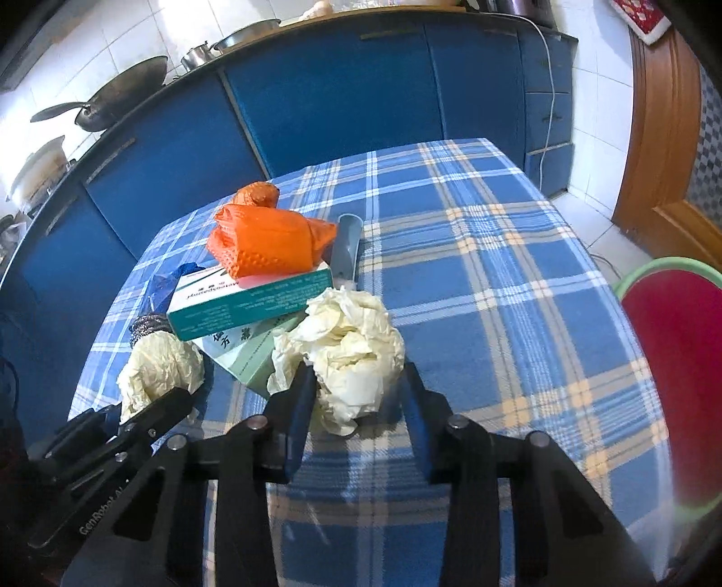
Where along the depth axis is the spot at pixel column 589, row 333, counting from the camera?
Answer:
11.4 centimeters
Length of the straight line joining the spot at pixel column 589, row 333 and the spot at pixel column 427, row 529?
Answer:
13.0 centimeters
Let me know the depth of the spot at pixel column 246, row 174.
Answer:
51.9 centimeters
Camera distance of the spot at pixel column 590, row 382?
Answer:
9.8 centimeters
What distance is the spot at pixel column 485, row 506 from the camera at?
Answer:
4.4 centimeters
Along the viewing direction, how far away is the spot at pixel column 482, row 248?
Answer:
17.6 centimeters
